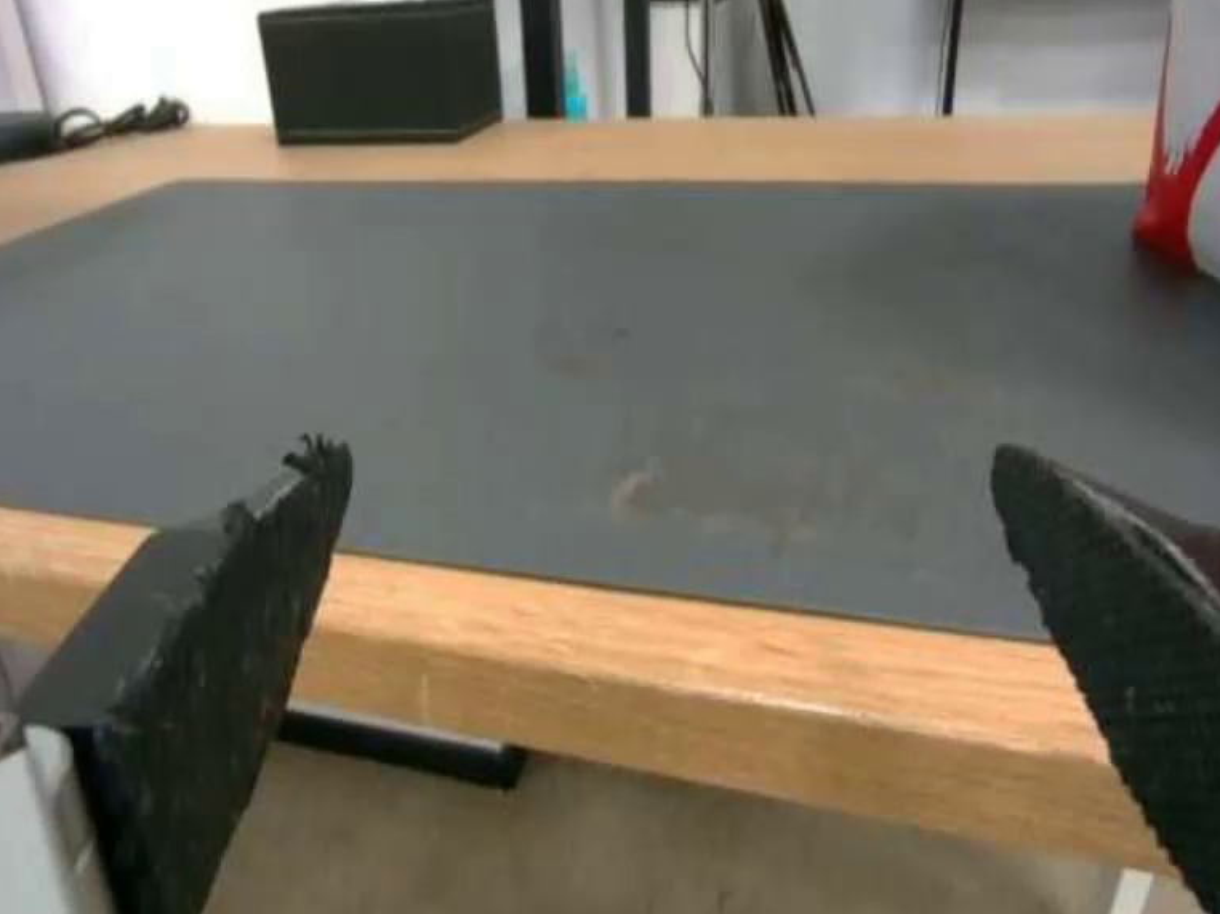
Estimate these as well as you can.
How long is the black tissue box please? Don't use digits.
Answer: twenty-two centimetres
